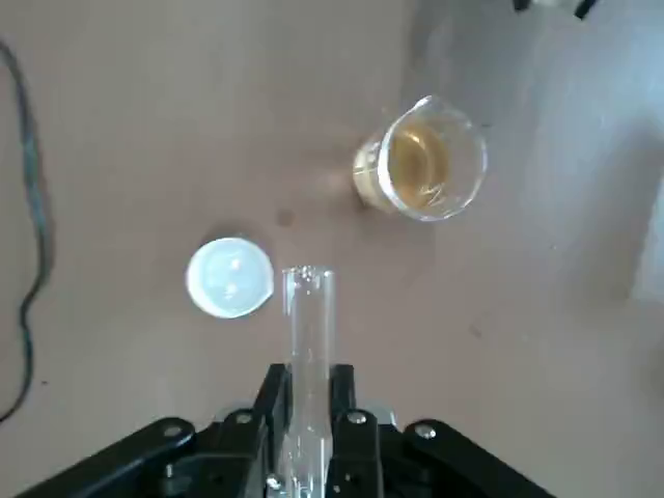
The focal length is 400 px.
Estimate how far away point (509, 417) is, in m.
0.439
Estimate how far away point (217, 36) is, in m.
0.322
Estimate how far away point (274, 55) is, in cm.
33.3
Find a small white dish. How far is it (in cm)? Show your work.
Position in the image: (230, 277)
Opposite edges: (186, 278), (273, 278)
Size in pixels = 273 - 186 = 87 px
Actual size ≈ 7.0 cm
Distance = focal length × actual size / size in pixels = 400 × 7.0 / 87 = 32.2 cm
